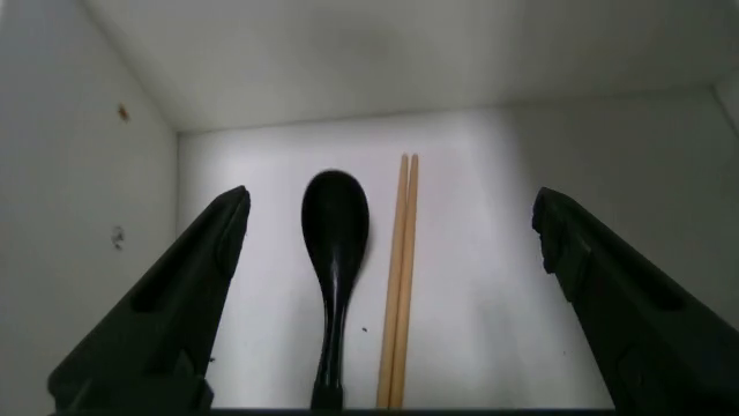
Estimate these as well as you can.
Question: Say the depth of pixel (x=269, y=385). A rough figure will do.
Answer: It's roughly 20cm from the lens.

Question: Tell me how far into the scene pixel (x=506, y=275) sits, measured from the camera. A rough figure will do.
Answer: About 22cm from the camera.

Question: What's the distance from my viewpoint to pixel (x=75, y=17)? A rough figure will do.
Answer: About 15cm from the camera.

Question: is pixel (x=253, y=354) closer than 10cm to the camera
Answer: No

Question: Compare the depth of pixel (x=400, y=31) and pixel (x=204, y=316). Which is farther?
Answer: Pixel (x=400, y=31) is more distant.

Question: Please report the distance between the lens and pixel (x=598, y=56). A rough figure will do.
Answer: Its depth is about 23cm.

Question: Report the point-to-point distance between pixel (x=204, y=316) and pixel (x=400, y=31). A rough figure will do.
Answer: 17cm

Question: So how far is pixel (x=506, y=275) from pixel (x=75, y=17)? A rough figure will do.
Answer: I'd say 24cm.

